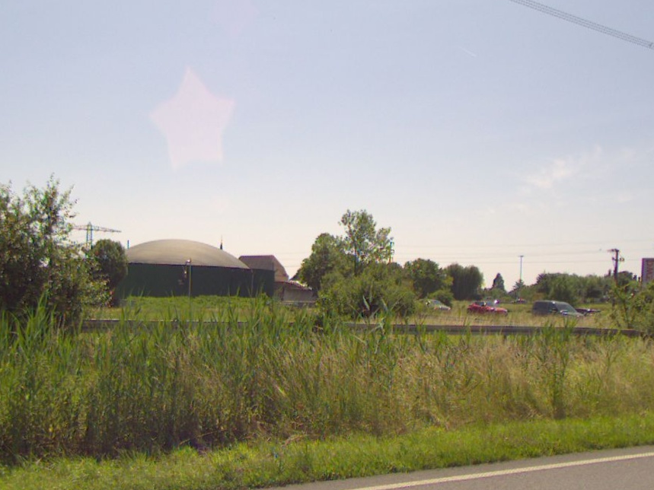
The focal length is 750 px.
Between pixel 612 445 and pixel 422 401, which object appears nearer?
pixel 612 445

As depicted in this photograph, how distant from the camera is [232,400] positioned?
9139 millimetres

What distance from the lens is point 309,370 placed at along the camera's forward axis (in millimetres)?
9926

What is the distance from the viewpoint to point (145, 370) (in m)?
8.39

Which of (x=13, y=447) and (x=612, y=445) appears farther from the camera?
(x=612, y=445)

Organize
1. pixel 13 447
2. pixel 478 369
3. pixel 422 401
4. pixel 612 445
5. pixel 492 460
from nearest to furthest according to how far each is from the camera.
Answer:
1. pixel 13 447
2. pixel 492 460
3. pixel 612 445
4. pixel 422 401
5. pixel 478 369

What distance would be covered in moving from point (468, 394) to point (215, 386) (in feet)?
14.1

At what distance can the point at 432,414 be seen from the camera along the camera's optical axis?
36.0 ft

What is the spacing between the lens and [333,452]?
25.5ft

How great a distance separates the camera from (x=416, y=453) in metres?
8.10

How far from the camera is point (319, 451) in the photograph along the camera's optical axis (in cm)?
783

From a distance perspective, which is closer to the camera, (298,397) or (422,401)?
(298,397)

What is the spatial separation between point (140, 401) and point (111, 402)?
0.39 meters

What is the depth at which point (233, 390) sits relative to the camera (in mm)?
8955

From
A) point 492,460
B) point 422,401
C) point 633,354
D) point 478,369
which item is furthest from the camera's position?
point 633,354

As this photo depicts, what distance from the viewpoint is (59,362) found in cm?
799

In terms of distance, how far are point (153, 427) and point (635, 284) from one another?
30.6 metres

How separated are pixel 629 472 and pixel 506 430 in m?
1.98

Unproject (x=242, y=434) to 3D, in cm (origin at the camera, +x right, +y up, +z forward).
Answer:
(-101, -218, 881)

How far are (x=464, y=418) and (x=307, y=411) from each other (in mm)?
2392

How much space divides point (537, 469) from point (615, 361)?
7.89 meters

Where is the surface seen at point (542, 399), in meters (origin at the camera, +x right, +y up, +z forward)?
(3.44, -2.42, 12.65)

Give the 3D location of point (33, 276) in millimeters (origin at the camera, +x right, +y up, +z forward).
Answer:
(-6317, -612, 15421)
